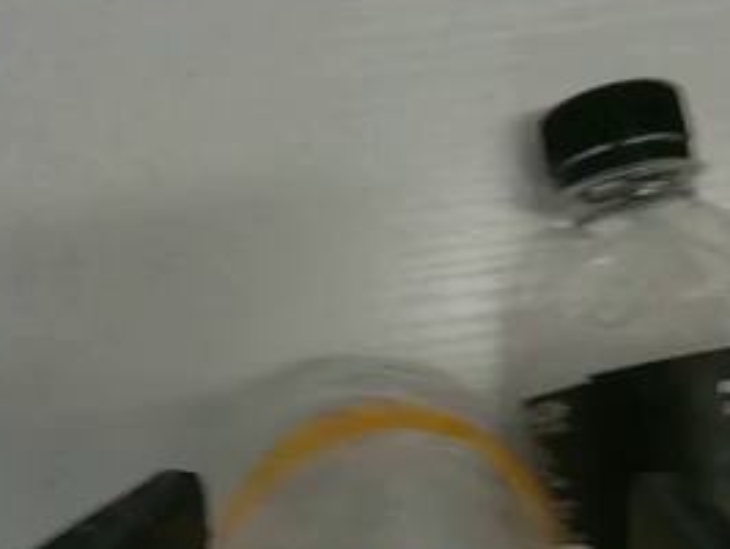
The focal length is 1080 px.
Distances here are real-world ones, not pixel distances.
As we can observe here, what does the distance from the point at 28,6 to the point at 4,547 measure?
118mm

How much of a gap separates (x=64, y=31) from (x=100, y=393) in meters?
0.08

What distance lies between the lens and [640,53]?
0.24m

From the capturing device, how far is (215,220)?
242mm

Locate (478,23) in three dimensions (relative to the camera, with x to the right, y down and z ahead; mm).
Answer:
(26, -56, 245)

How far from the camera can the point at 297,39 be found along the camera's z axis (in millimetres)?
244

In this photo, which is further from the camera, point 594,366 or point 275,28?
point 275,28

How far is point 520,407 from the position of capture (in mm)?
242

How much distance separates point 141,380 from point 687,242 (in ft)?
0.40

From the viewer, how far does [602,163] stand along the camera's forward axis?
0.22m

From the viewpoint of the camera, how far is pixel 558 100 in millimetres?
244

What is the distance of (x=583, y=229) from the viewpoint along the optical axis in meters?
0.23

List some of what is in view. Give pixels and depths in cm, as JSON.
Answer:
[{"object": "black-capped bottle", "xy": [684, 366], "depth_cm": 18.9}]

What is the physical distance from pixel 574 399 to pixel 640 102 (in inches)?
2.44

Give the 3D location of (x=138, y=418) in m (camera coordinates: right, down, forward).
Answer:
(-0.050, 0.032, 0.240)

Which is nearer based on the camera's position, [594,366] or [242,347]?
[594,366]

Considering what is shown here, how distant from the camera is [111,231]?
0.792 ft
